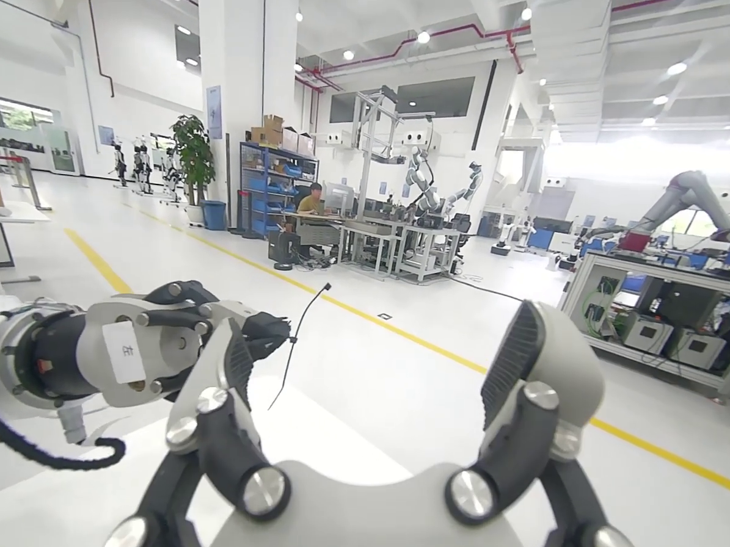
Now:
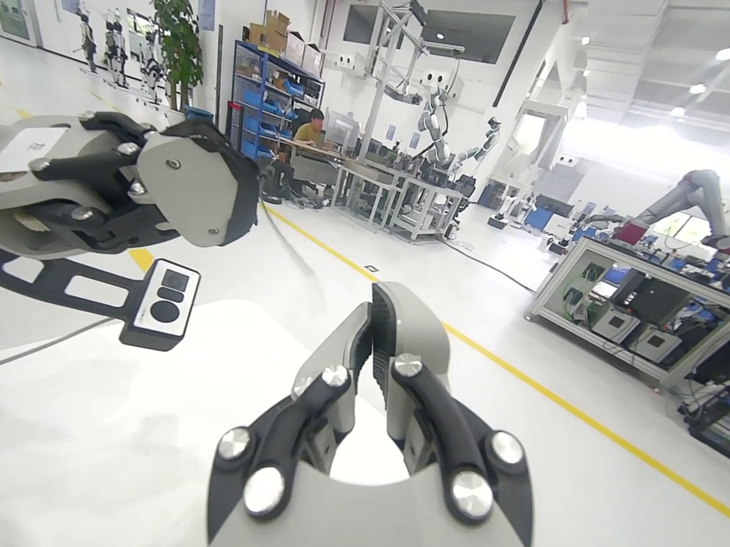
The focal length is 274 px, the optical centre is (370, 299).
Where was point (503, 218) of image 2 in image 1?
[505, 245]
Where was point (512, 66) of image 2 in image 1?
[482, 115]
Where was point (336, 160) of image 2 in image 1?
[337, 222]
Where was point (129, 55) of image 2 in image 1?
[153, 168]
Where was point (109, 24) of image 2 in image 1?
[136, 147]
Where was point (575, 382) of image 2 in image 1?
[623, 404]
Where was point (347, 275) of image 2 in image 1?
[362, 326]
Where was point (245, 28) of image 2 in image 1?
[247, 132]
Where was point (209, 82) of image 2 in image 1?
[221, 177]
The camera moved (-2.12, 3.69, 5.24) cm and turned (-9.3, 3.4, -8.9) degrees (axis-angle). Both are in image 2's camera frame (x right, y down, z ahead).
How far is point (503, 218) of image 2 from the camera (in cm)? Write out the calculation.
Match in image 1: (505, 245)
Lens distortion: small
With the camera's turn undone = (505, 245) rotated by (9.3, -3.4, 8.9) degrees = (500, 220)
Disparity in x = 500 - 503 = -3 px, too small to triangulate
Depth ≈ 624.9 cm
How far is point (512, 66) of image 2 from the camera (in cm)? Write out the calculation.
Match in image 1: (482, 115)
Lens distortion: small
With the camera's turn undone = (482, 115) rotated by (9.3, -3.4, 8.9) degrees = (510, 70)
Disparity in y = 70 - 66 = 4 px, too small to triangulate
Depth ≈ 524.9 cm
